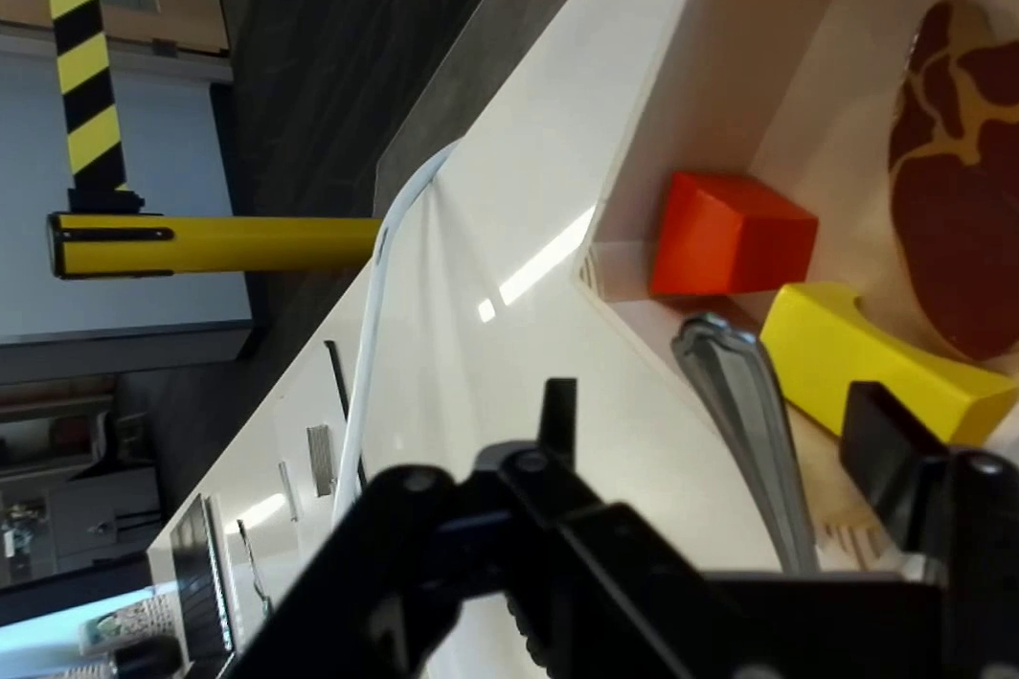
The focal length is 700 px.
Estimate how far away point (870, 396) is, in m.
0.15
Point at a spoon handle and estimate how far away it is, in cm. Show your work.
Location: (756, 431)
Edge pixels: (699, 314), (814, 538)
Size in the image = √((814 − 699)² + (538 − 314)²) = 252 px
Actual size ≈ 5.9 cm
Depth = focal length × actual size / size in the image = 700 × 5.9 / 252 = 16.4 cm
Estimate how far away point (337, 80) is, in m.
2.91
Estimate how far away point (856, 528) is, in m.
0.16
